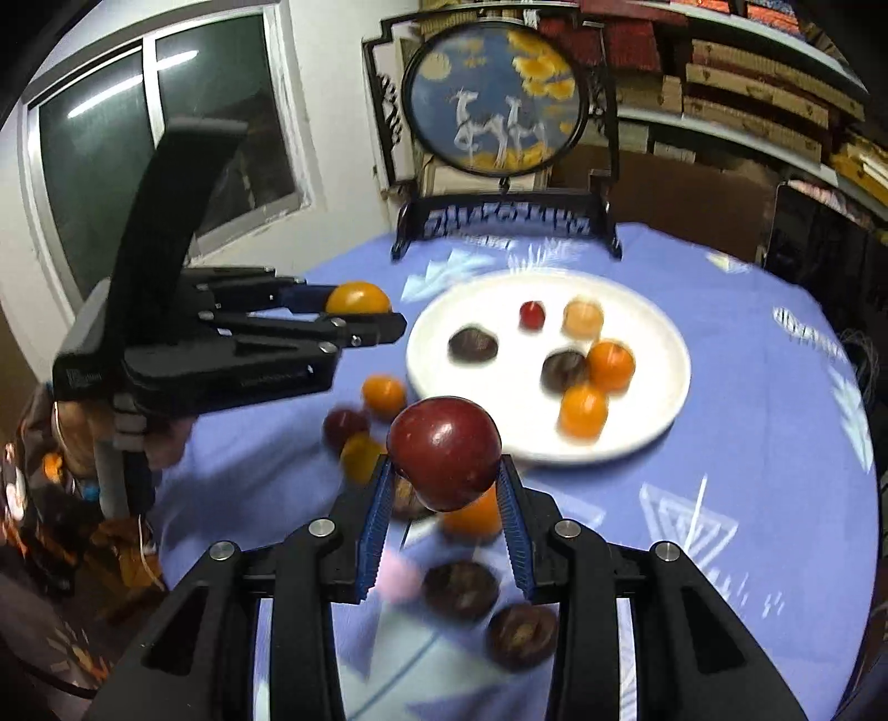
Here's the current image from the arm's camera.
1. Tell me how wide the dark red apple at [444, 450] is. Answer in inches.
1.3 inches.
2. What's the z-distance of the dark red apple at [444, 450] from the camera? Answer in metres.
0.102 metres.
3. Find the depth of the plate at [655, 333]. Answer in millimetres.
290 millimetres.
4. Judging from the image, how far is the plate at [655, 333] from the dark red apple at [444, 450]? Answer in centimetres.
28.7 centimetres.
